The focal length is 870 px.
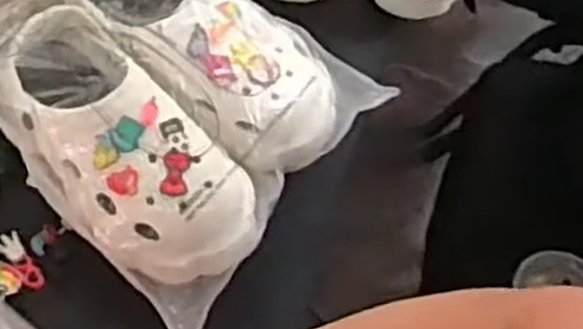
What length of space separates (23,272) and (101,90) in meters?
0.165

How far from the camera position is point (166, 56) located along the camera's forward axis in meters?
0.668

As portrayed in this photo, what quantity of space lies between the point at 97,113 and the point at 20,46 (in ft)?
0.295

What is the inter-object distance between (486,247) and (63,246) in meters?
0.592

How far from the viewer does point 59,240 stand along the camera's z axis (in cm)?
70.7

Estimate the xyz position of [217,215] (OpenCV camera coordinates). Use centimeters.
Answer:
(-5.7, 3.9, 66.4)

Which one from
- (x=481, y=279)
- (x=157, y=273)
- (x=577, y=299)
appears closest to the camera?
(x=577, y=299)

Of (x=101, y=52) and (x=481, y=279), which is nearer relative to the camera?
(x=101, y=52)

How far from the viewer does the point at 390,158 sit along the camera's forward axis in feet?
5.751

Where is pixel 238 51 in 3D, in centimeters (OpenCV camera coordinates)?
(-4.3, -9.0, 69.2)

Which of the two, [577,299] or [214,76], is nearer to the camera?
[577,299]

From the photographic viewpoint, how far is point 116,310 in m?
0.688

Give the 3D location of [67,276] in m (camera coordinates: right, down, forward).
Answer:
(-0.183, 0.091, 0.699)

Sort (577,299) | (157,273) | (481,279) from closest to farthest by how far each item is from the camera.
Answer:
1. (577,299)
2. (157,273)
3. (481,279)

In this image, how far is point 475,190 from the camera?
3.784 ft

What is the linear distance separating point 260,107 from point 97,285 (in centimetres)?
19.4

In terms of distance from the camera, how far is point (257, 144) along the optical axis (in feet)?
2.239

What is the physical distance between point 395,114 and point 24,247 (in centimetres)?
115.5

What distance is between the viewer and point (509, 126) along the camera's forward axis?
46.08 inches

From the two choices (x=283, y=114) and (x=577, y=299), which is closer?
(x=577, y=299)

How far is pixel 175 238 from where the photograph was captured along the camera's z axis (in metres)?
0.659

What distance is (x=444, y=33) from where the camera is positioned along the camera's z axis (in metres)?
1.714

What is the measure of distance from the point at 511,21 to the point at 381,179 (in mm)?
379
